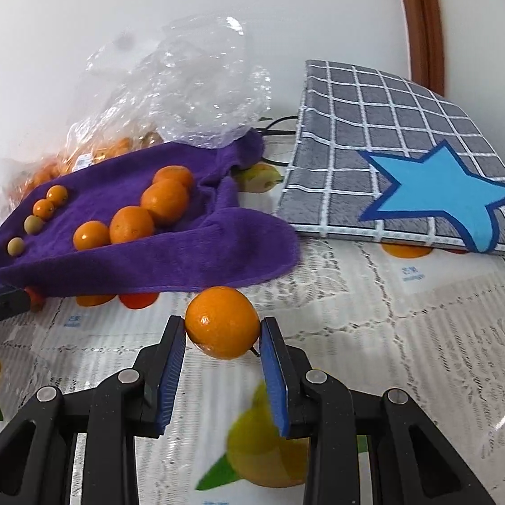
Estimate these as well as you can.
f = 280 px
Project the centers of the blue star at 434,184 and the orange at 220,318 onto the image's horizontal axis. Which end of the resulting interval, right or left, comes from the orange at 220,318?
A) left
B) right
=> A) left
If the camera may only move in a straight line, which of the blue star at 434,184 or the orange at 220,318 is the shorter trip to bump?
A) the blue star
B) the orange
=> B) the orange
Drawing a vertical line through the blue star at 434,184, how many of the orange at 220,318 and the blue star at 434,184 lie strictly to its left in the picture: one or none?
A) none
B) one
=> B) one
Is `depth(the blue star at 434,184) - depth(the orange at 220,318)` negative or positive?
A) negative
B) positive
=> B) positive
